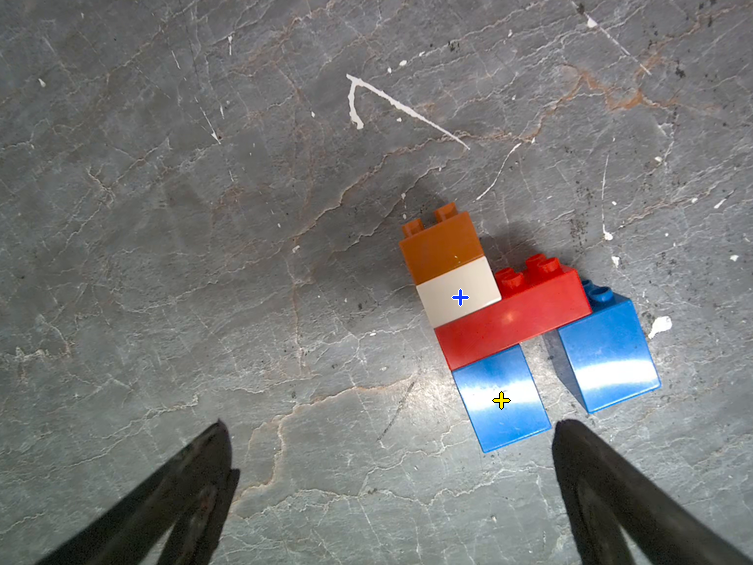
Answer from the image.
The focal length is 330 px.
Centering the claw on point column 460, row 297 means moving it 1.0 inches to the right and 0.5 inches up.
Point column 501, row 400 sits 5.6 inches from the camera.
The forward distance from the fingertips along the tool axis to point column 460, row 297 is 2.2 inches.
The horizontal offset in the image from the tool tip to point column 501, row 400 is 1.8 inches to the right.
